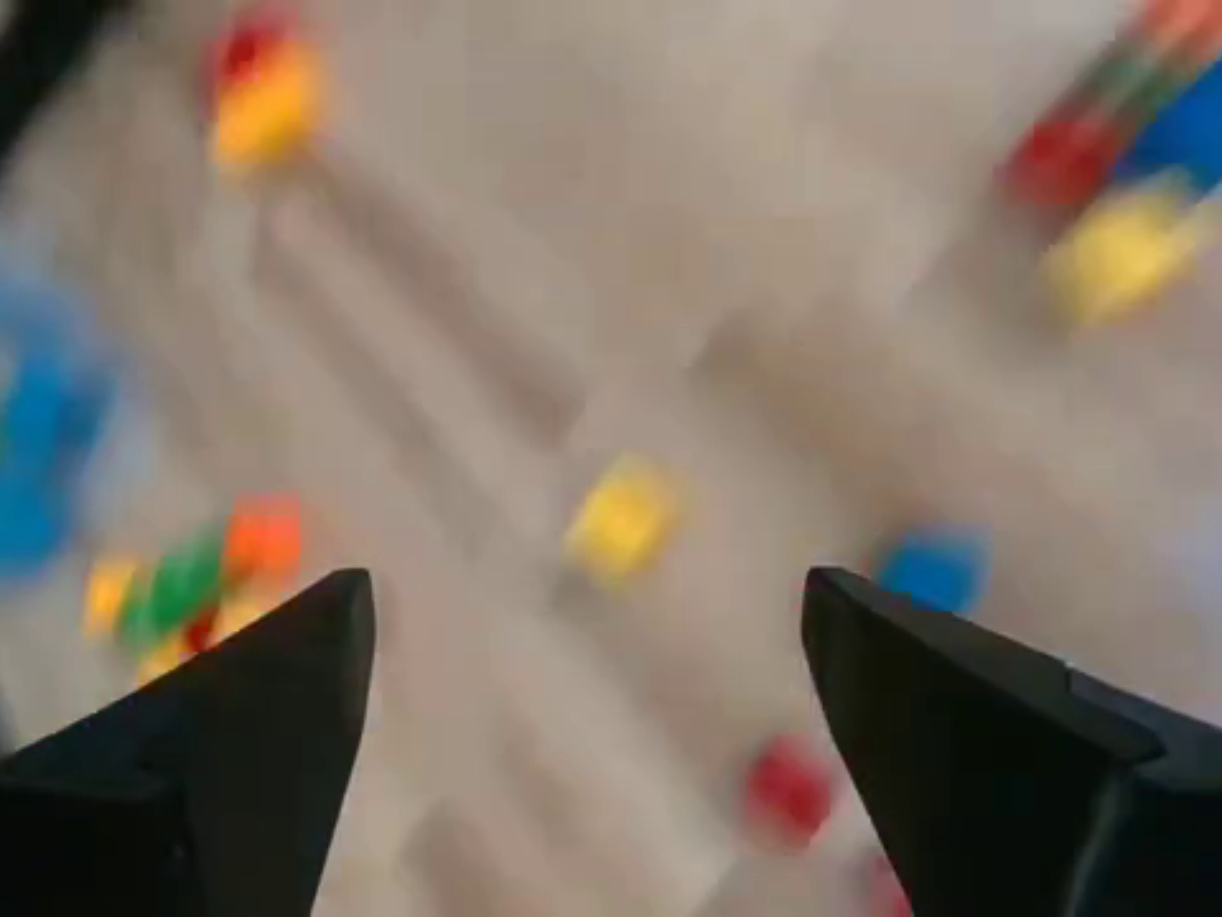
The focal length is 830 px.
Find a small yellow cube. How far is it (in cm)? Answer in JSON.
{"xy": [619, 531], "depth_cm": 37.7}
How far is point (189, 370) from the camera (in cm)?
49.3
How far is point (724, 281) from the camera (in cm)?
38.0
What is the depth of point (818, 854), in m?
0.333
